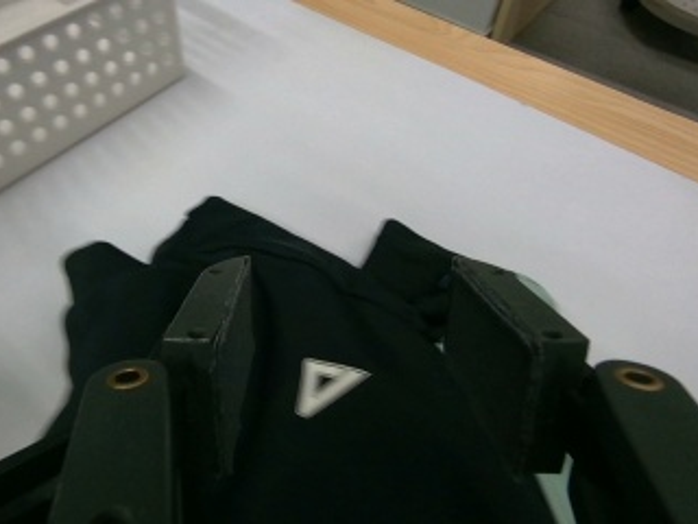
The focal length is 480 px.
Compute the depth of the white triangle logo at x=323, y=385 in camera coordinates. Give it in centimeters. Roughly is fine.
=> 21 centimeters
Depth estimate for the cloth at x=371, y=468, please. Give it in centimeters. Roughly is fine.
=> 19 centimeters
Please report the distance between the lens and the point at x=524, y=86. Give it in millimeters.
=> 403 millimeters
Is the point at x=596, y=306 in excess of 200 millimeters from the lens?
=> yes
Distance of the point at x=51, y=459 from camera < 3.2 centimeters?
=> no
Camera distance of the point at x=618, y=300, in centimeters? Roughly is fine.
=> 27 centimeters
